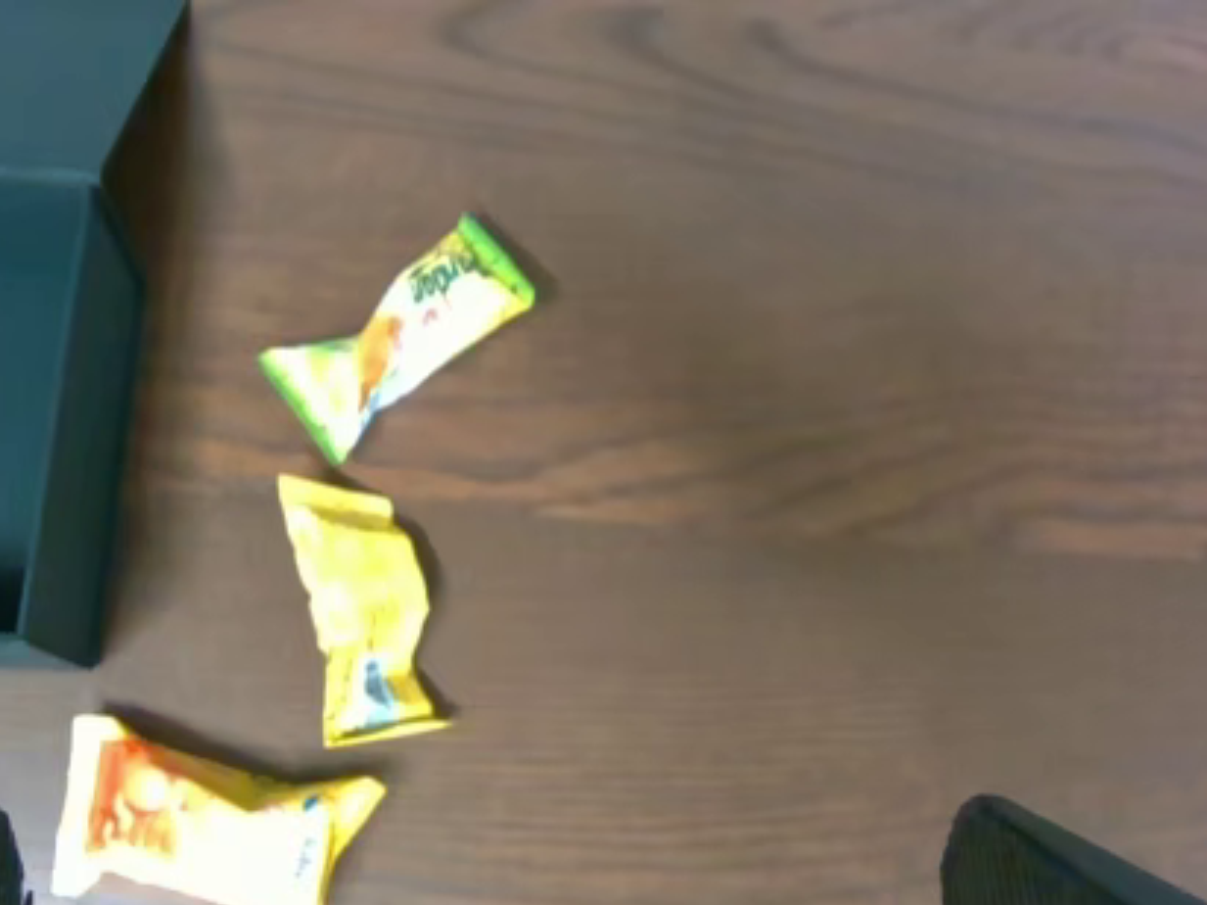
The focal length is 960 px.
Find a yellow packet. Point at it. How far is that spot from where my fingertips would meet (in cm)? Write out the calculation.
Where the fingertips would meet: at (464, 874), depth ≈ 9.5 cm
Yellow packet: at (212, 833), depth ≈ 35.3 cm
Ahead = object depth - fingertip depth = 35.3 - 9.5 = 25.8 cm
Right of the fingertips ≈ -9.4 cm
Down from the fingertips ≈ 8.0 cm
Total distance = sqrt(ahead^2 + right^2 + down^2) = sqrt(25.8^2 + (-9.4)^2 + 8.0^2) = 28.6 cm
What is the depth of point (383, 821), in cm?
39.0
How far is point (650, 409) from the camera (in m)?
0.447
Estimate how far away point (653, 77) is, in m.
0.496
